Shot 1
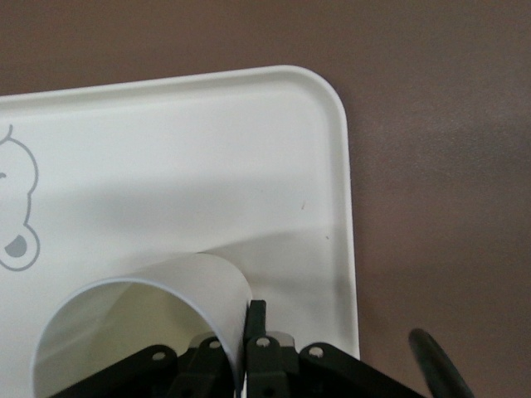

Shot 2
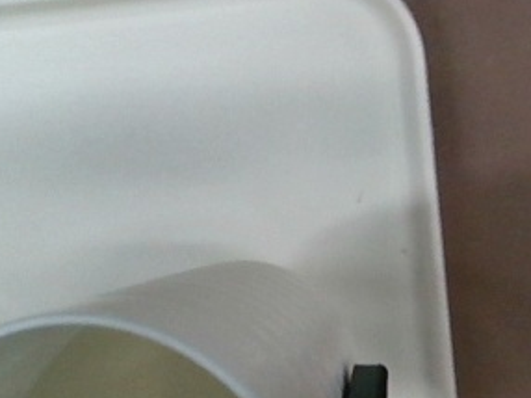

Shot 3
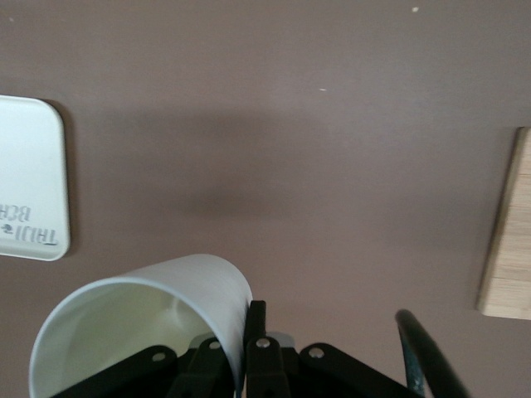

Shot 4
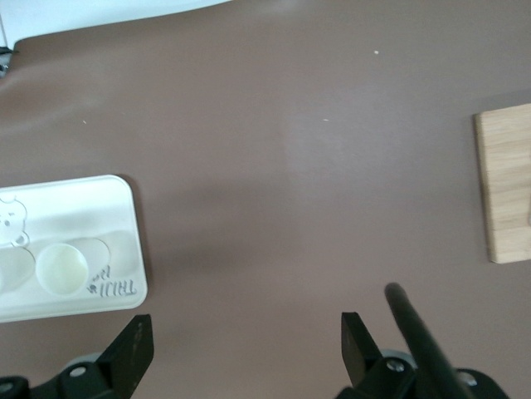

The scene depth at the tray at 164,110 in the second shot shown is 24.1 cm.
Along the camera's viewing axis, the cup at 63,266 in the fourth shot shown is 45.5 cm out.
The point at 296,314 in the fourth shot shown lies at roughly 53.2 cm from the camera.
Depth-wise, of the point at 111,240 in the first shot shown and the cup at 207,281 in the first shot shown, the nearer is the cup at 207,281 in the first shot shown.
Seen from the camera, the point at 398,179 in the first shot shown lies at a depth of 17.9 cm.
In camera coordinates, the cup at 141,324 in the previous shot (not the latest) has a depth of 17.5 cm.
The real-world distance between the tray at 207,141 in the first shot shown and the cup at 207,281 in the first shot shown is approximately 8.2 cm.
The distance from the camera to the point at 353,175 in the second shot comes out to 22.9 cm.
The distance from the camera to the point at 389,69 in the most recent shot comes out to 48.9 cm.
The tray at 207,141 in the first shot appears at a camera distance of 18.3 cm.
